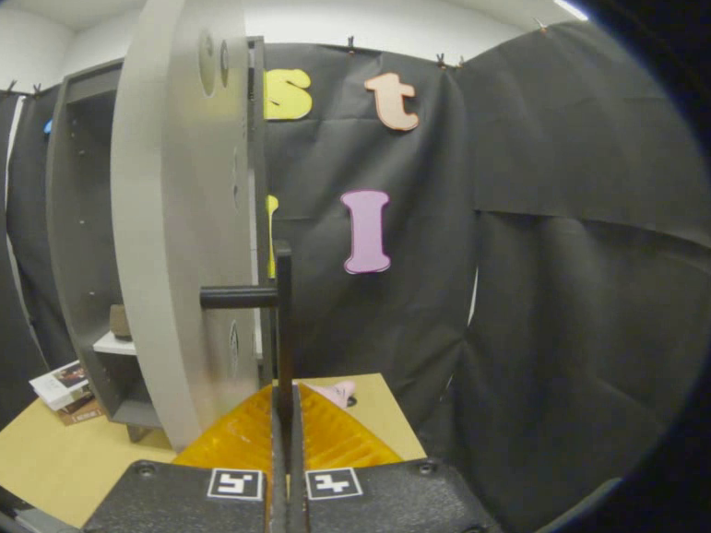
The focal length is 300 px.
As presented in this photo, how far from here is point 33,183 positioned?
58.2cm

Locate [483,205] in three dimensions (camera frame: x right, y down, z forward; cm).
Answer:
(49.3, -26.0, 104.9)

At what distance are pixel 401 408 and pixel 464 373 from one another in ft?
1.128

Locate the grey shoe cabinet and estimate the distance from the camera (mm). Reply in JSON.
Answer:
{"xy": [80, 240], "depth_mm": 416}

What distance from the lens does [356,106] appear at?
0.936 meters

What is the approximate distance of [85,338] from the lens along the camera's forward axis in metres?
0.393

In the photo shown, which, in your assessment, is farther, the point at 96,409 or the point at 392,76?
the point at 392,76

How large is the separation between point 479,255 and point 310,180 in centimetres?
69.7

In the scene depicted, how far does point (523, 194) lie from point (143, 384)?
51.12 inches

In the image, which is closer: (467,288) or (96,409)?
(96,409)

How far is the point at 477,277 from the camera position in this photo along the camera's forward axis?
1.134 metres

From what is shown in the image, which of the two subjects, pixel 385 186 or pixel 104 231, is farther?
pixel 385 186

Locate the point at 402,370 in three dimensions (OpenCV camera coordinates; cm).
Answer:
(21.4, 48.4, 118.5)

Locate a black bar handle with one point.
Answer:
(283,295)

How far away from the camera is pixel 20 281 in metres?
0.617

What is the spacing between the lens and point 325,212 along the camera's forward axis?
0.973 metres

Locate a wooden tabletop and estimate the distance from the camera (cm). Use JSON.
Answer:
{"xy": [69, 461], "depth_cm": 30.7}

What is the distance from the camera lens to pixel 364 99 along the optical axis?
3.077 feet

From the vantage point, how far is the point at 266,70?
0.835 metres

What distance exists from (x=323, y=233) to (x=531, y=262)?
71.4 centimetres
